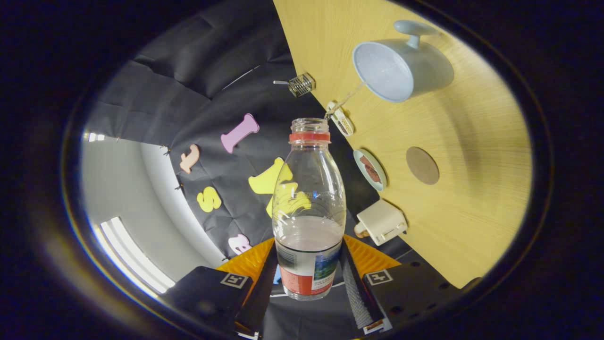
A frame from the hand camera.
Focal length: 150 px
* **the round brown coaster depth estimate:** 11 inches
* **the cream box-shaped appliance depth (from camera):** 20 inches
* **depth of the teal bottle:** can't see any teal bottle
